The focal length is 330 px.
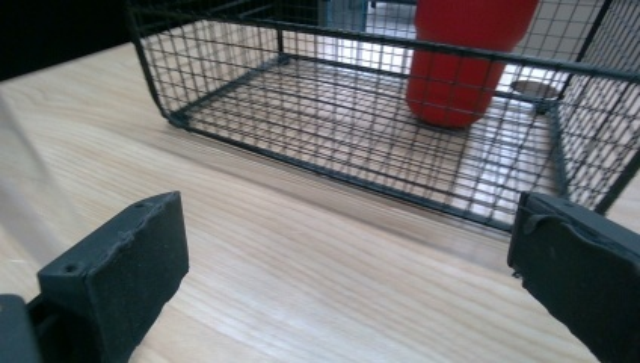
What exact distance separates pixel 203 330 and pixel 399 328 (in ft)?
0.302

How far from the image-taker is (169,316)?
15.9 cm

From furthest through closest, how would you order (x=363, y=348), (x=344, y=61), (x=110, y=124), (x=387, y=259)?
1. (x=344, y=61)
2. (x=110, y=124)
3. (x=387, y=259)
4. (x=363, y=348)

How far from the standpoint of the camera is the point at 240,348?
14.7cm

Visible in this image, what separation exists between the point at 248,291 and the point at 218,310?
17mm

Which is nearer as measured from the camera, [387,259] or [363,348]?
[363,348]

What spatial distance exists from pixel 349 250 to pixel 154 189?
147 millimetres

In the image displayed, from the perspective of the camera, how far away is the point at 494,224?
20.0 cm

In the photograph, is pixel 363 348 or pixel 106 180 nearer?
pixel 363 348

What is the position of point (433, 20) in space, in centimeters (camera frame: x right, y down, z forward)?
(8.3, -11.6, 23.5)

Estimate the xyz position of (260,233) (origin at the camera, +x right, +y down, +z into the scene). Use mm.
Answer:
(-36, 32, 201)

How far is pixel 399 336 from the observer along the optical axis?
5.93 inches

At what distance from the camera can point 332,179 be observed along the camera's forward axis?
24.2 centimetres

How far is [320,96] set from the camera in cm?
35.2

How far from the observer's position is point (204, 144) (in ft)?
0.919

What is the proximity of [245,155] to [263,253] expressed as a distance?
4.10 inches

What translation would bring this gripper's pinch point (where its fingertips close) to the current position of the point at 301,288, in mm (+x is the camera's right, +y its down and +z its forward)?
(-18, 49, 58)

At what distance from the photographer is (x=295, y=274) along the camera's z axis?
0.177m

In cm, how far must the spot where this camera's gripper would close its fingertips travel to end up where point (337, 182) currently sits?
12.8

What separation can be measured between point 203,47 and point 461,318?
50.1cm

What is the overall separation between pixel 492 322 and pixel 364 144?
0.161 metres

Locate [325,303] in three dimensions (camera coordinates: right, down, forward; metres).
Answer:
(0.003, 0.061, 0.164)

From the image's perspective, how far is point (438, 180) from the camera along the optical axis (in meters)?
0.237

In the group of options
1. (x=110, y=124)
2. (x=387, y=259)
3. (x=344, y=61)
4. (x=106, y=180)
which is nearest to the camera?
(x=387, y=259)

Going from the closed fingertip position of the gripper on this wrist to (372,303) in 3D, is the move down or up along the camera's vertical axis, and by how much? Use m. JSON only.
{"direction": "down", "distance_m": 0.054}

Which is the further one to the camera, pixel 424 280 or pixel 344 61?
pixel 344 61

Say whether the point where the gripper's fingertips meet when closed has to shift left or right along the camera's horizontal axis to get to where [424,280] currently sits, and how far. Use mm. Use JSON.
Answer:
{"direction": "right", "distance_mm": 47}
